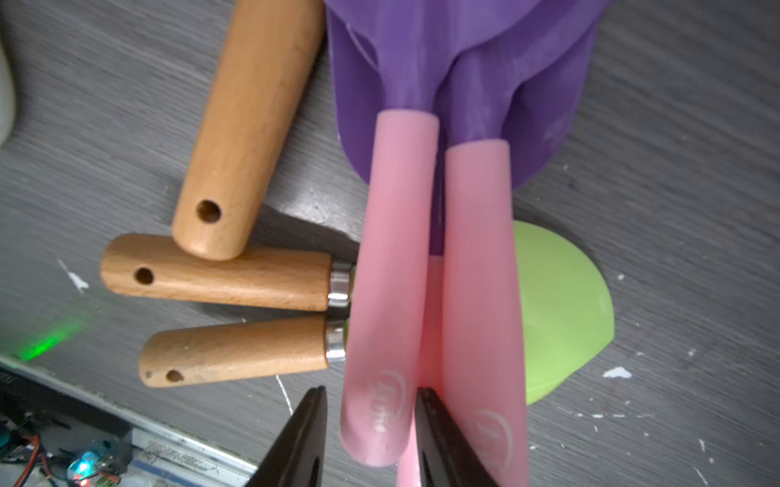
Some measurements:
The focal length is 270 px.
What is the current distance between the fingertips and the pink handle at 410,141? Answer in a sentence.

The straight-line distance between the gripper tips and the pink handle at 410,141 is 3.2 inches.

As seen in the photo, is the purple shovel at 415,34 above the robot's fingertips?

Yes.

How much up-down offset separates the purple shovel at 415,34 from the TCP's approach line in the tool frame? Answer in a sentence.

In the end effector frame, the vertical misalignment between the approach axis and the purple shovel at 415,34 is 4.0 inches up.

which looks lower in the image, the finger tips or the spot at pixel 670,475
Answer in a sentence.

In the image, the spot at pixel 670,475 appears lower than the finger tips.

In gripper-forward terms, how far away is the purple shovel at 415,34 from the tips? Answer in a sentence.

The purple shovel at 415,34 lies ahead of the gripper tips, along the gripper axis, by 0.8 inches.

